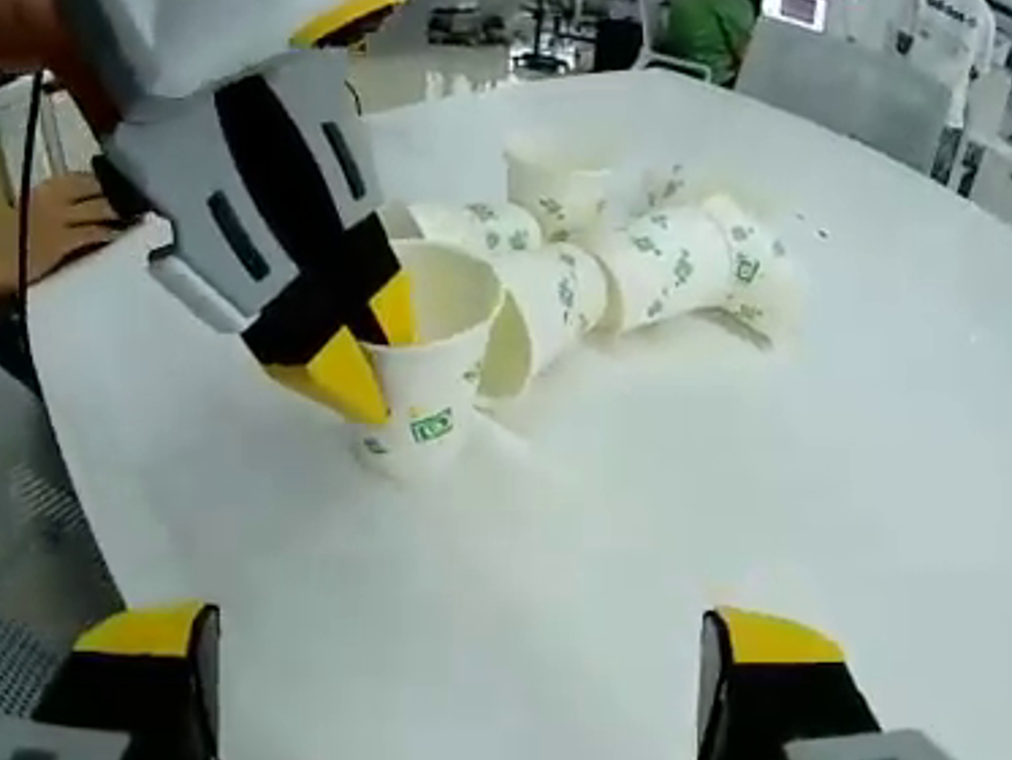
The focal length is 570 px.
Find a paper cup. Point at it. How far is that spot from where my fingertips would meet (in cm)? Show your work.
Where the fingertips would meet: pixel (503, 573), depth: about 12.8 cm
Paper cup: pixel (565, 185), depth: about 32.4 cm
Ahead = object depth - fingertip depth = 32.4 - 12.8 = 19.6 cm
Right of the fingertips: about 5.3 cm
Down from the fingertips: about -14.7 cm
Distance = sqrt(ahead^2 + right^2 + down^2) = sqrt(19.6^2 + 5.3^2 + (-14.7)^2) = 25.1 cm
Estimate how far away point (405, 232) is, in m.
0.303
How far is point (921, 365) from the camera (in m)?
0.325
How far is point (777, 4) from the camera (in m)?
2.218
